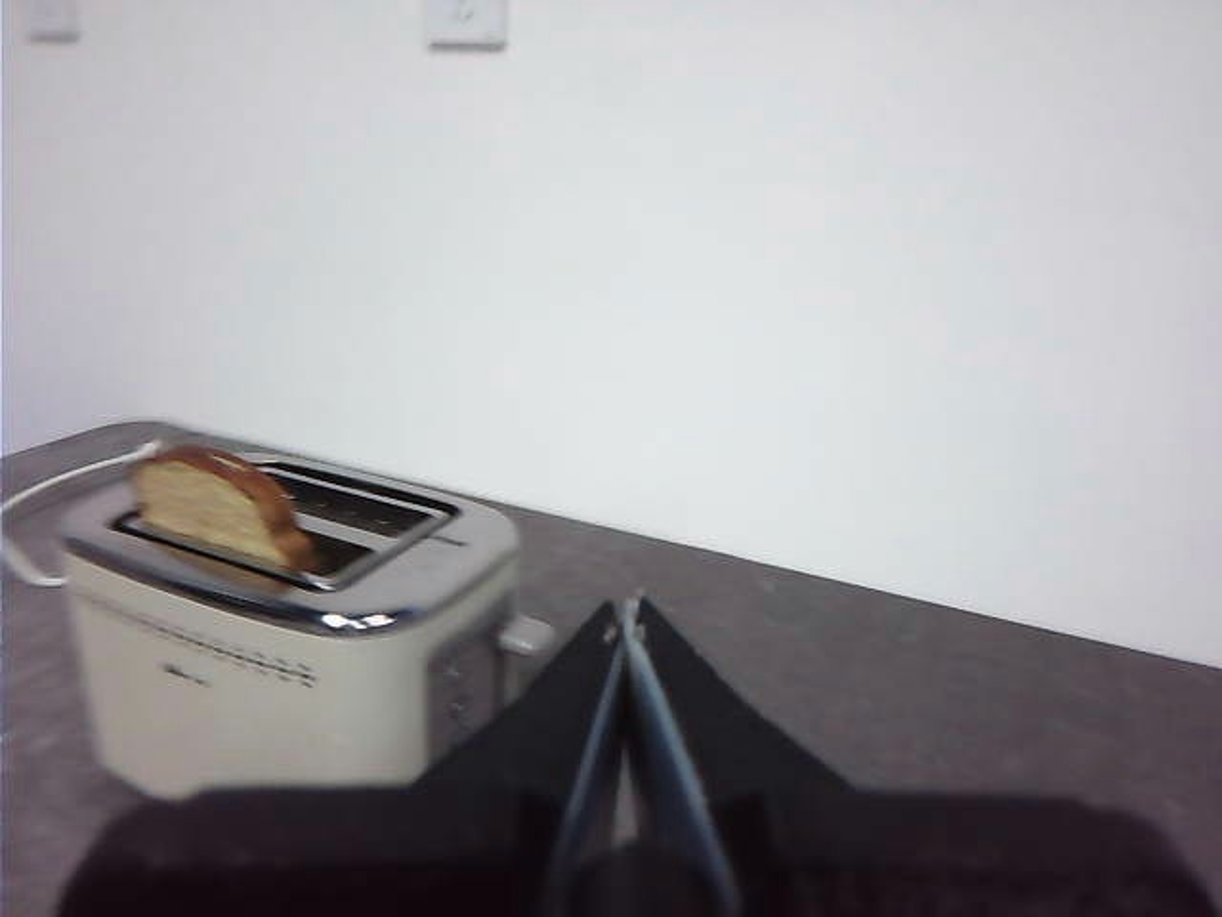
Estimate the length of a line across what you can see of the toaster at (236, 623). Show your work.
Actual size ~ 24.8 cm
Edges: (75, 634), (511, 605)
Size in the image = sqrt((511 - 75)**2 + (634 - 605)**2) = 437 px
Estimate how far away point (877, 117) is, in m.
0.70
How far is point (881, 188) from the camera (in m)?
0.71
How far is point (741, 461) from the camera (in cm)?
82.8
